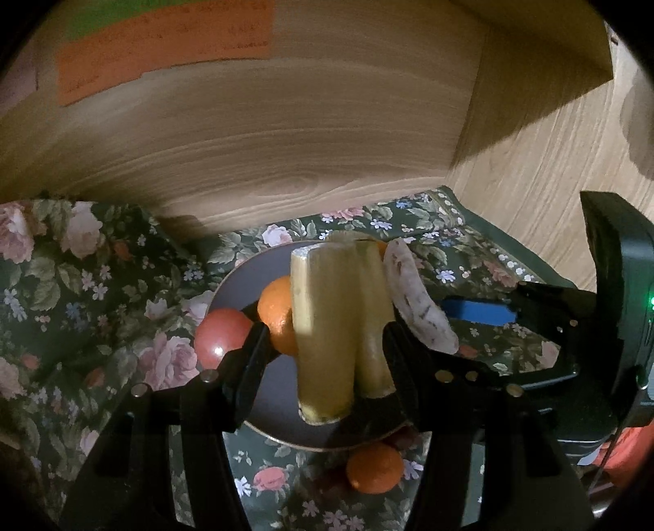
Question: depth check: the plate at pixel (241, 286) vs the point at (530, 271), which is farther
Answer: The point at (530, 271)

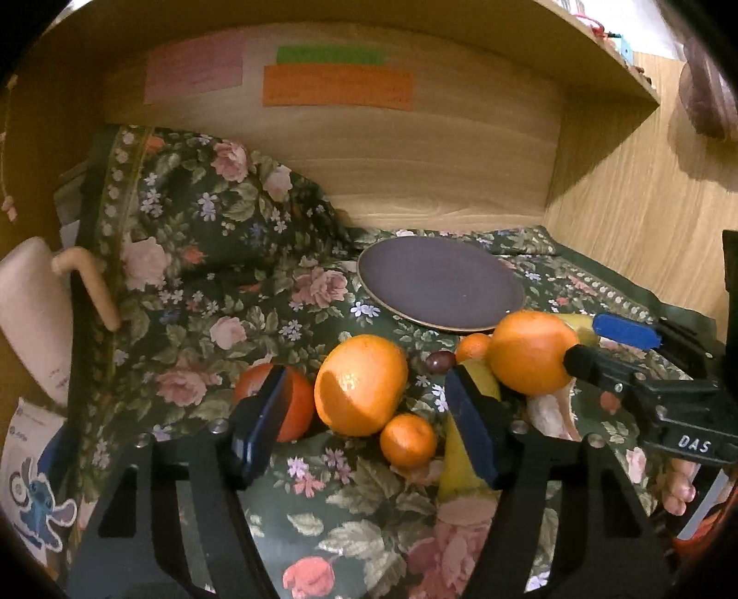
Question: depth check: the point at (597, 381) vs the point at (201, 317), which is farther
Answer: The point at (201, 317)

